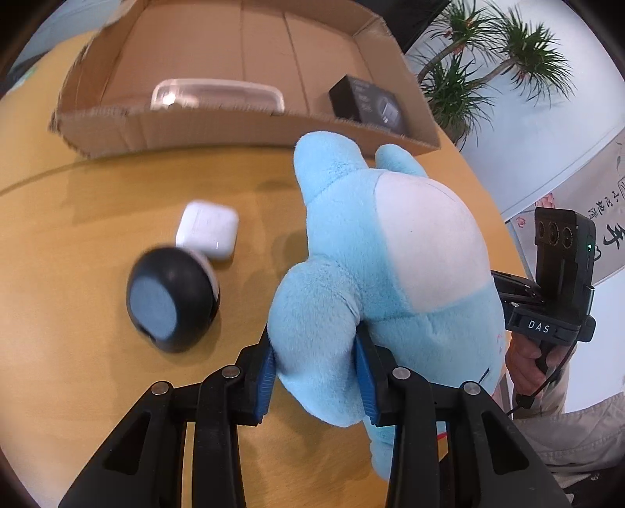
Point to the light-blue plush toy, then give the depth in centimetres. If something is missing from the image, reply 'unknown'. (390, 273), 9.6 cm
